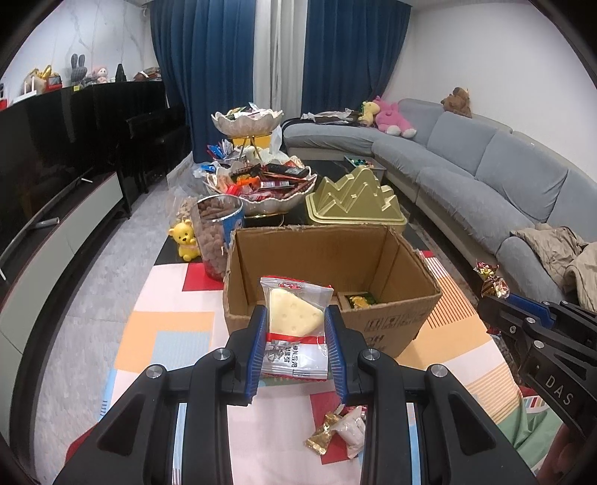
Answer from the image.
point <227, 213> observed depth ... 40 cm
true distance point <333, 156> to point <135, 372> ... 193 cm
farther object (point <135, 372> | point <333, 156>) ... point <333, 156>
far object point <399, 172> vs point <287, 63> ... point <287, 63>
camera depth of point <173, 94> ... 184 cm
